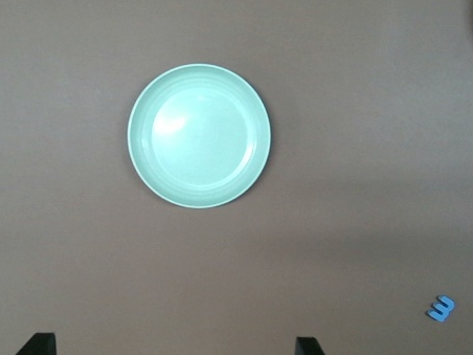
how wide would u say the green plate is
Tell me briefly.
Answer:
The breadth of the green plate is about 0.199 m.
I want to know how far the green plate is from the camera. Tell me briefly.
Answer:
Seen from the camera, the green plate lies at a depth of 0.586 m.
